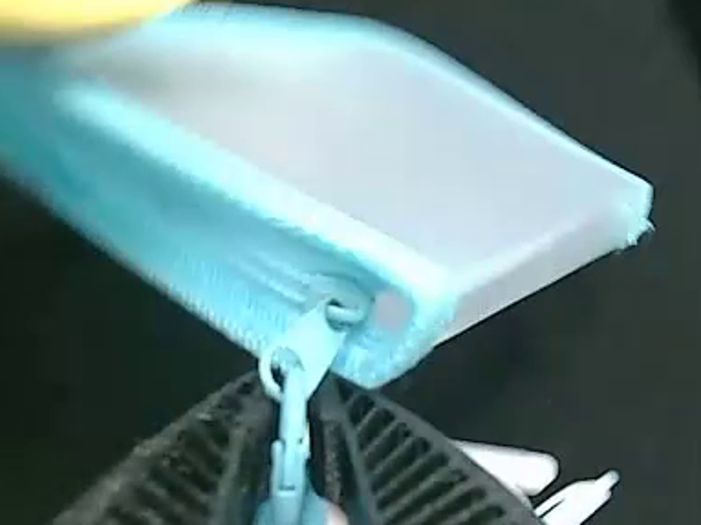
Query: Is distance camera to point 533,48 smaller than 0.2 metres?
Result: no
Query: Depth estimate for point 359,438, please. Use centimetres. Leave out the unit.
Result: 10.9
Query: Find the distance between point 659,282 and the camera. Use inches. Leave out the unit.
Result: 15.9
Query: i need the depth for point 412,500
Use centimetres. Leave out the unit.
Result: 9.6
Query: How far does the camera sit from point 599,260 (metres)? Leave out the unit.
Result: 0.383
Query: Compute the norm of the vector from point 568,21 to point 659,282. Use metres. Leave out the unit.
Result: 0.140
